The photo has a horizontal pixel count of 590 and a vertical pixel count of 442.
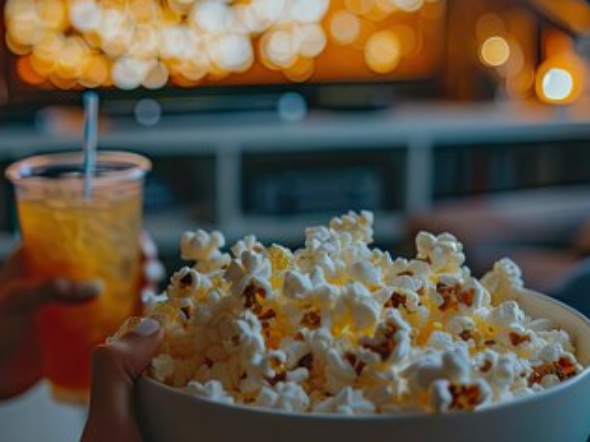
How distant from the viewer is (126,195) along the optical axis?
3.22ft

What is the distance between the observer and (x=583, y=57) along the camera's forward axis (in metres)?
3.09

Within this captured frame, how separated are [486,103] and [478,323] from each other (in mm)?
2608

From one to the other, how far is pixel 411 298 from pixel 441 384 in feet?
0.29

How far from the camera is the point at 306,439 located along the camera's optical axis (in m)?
0.52

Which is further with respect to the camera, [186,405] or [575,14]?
[575,14]

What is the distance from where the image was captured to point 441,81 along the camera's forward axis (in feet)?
10.5

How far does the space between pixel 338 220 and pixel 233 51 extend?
2.17 m

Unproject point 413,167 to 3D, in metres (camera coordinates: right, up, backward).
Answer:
(0.29, 0.13, -2.80)

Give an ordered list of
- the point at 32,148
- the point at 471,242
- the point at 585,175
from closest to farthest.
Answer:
the point at 471,242 < the point at 32,148 < the point at 585,175

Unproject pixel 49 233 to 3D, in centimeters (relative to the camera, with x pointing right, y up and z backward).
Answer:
(-21, -1, -96)

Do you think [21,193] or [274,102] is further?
[274,102]

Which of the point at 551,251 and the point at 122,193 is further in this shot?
the point at 551,251

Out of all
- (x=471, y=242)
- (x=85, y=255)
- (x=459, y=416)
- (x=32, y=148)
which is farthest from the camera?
(x=32, y=148)

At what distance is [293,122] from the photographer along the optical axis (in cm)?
285

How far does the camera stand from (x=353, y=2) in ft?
9.24

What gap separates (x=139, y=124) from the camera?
2765 millimetres

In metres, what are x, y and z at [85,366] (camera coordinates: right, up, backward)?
(-0.18, -0.13, -0.96)

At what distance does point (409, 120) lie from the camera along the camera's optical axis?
9.40 feet

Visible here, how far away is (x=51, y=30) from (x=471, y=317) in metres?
2.23

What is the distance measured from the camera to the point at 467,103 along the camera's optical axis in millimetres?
3185

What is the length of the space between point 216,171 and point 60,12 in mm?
537

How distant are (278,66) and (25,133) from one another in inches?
25.9
